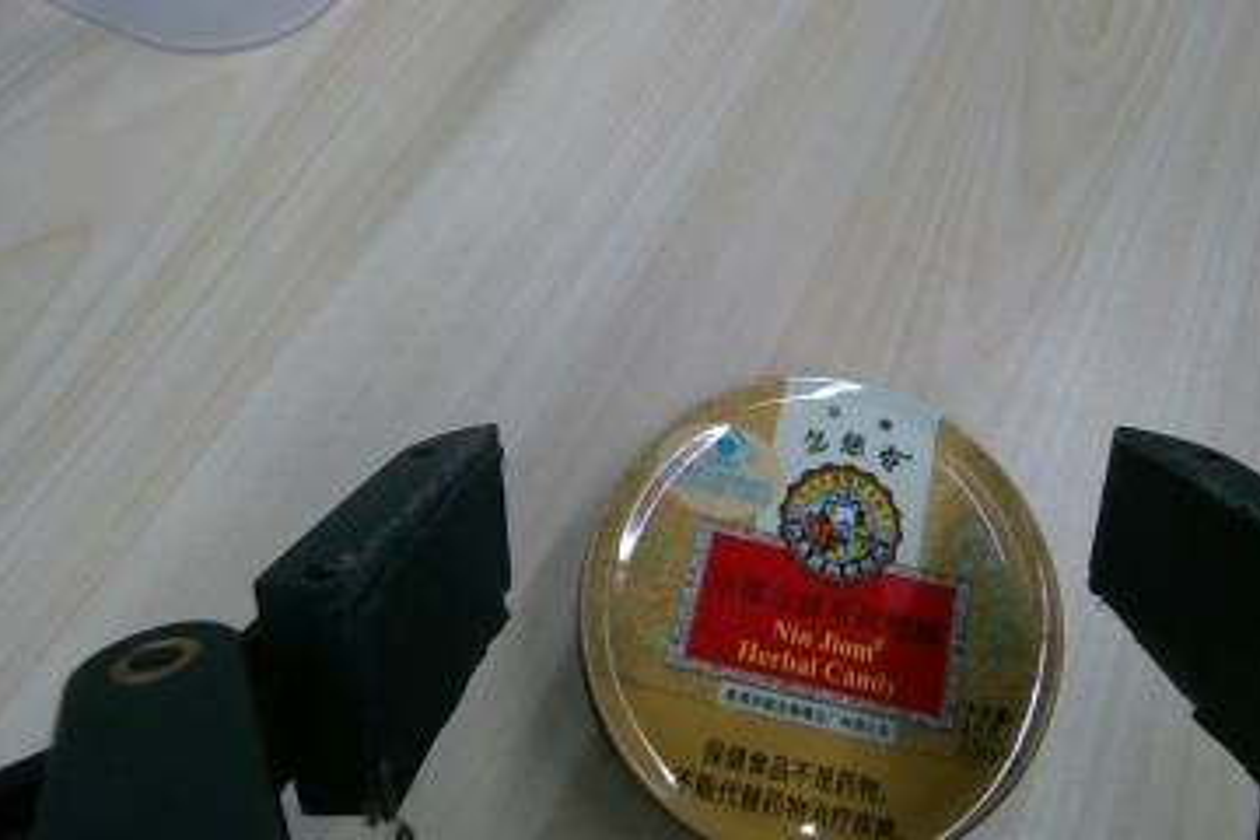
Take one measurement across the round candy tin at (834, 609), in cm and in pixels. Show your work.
Physical size ≈ 7.0 cm
Edge pixels: (582, 609), (1058, 609)
Apparent size = 1058 - 582 = 476 px
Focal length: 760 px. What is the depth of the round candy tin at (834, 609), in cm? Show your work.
Distance from the camera = focal length × physical size / apparent size = 760 × 7.0 / 476 = 11.2 cm
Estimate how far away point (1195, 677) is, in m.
0.079
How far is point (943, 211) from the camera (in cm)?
16.7
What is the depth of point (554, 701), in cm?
12.4
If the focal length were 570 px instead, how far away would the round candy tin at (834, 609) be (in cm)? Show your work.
Distance from the camera = focal length × physical size / apparent size = 570 × 7.0 / 476 = 8.4 cm
